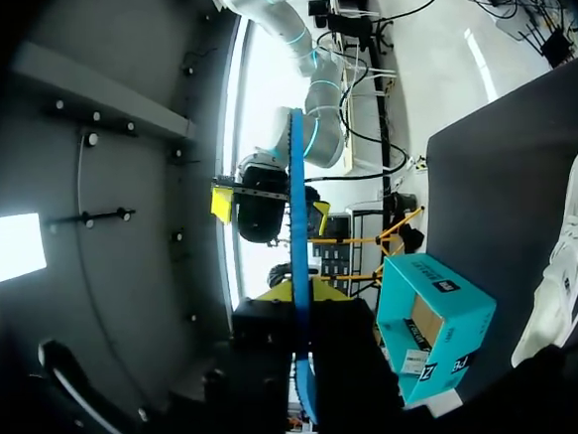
Compared with the point at (342, 217), is the point at (185, 249) farther from the camera?
[1] Yes
[2] No
Answer: [1]
Determine whether the point at (430, 95) or the point at (172, 53) is closer to the camera.
[1] the point at (172, 53)
[2] the point at (430, 95)
Answer: [2]
Give the depth of the point at (392, 185) relative to the camera.
[1] 2.88 m
[2] 5.10 m
Answer: [1]
